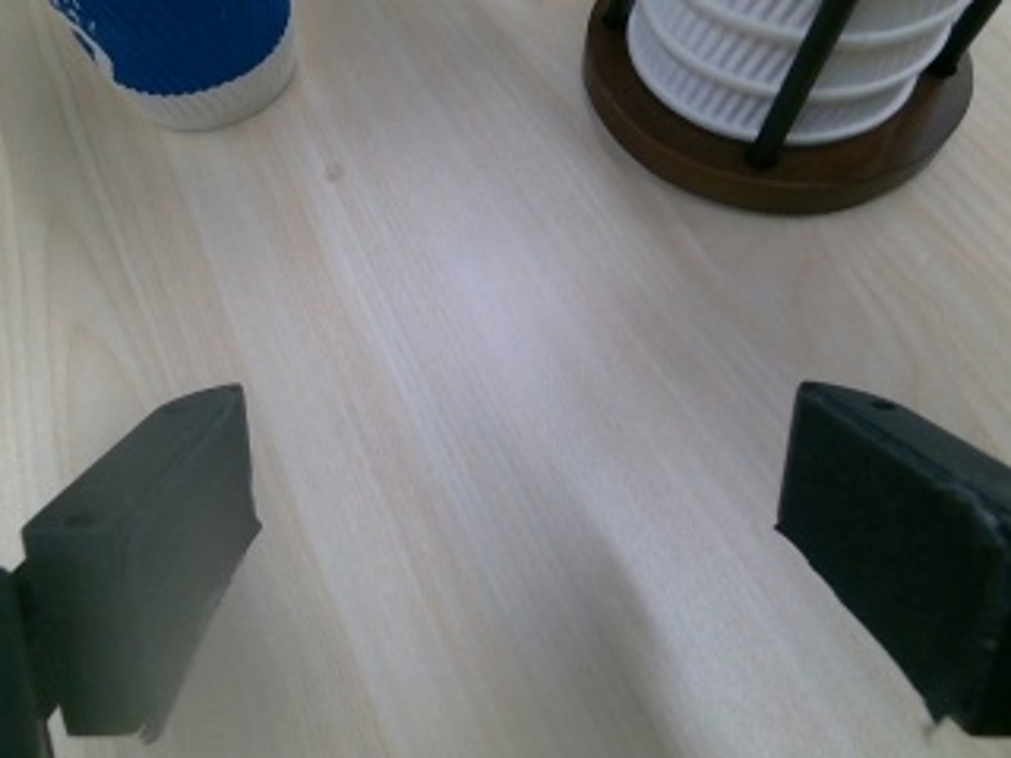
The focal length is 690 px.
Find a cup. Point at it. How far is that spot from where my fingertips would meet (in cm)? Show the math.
Where the fingertips would meet: at (508, 418), depth: about 11.2 cm
Cup: at (191, 55), depth: about 18.3 cm
Forward = object depth - fingertip depth = 18.3 - 11.2 = 7.1 cm
Right of the fingertips: about -7.9 cm
Down from the fingertips: about -9.3 cm
Total distance = sqrt(forward^2 + right^2 + down^2) = sqrt(7.1^2 + (-7.9)^2 + (-9.3)^2) = 14.1 cm
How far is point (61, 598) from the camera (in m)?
0.06
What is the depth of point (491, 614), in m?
0.15
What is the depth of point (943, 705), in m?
0.07
